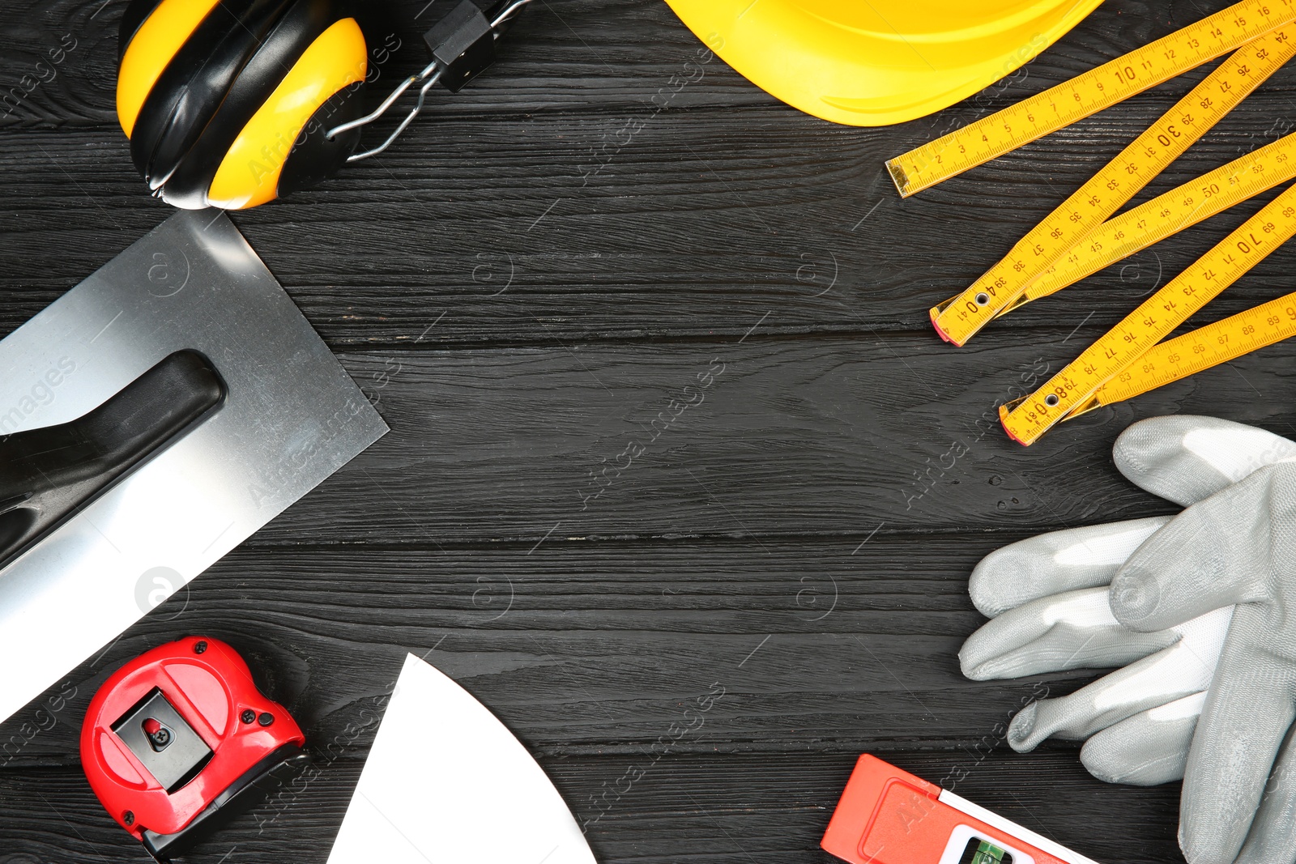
Input: Report the longest visible dimension of the yellow ear cup seen at (287, 117).
(A) 58 cm
(B) 31 cm
(C) 9 cm
(D) 16 cm
Output: (C) 9 cm
Input: What's the range from the camera to the yellow ear cup seen at (287, 117)?
(A) 21 cm
(B) 39 cm
(C) 71 cm
Output: (B) 39 cm
